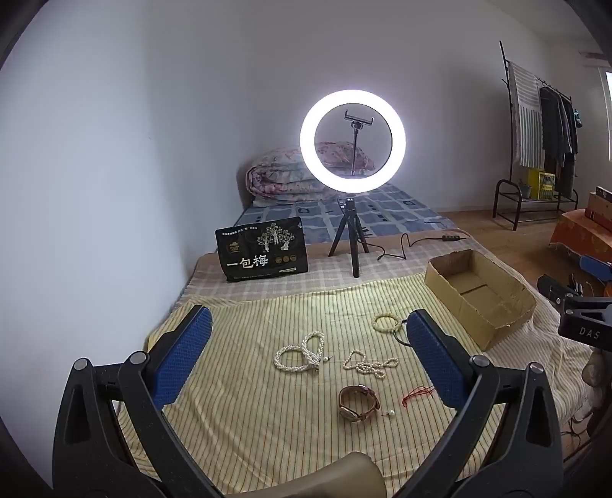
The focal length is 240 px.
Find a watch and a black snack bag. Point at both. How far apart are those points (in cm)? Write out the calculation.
Watch: pixel (347, 414), depth: about 26.3 cm
Black snack bag: pixel (266, 249), depth: about 62.4 cm
Offset across the image: about 27.5 cm
Depth offset = 62.4 - 26.3 = 36.1 cm
Distance = sqrt(offset across the image^2 + depth offset^2) = sqrt(27.5^2 + 36.1^2) = 45.4 cm
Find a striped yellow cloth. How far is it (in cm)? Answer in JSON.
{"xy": [258, 426], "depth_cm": 26.2}
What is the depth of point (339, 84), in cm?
148.9
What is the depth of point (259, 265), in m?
0.625
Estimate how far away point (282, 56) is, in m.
1.377
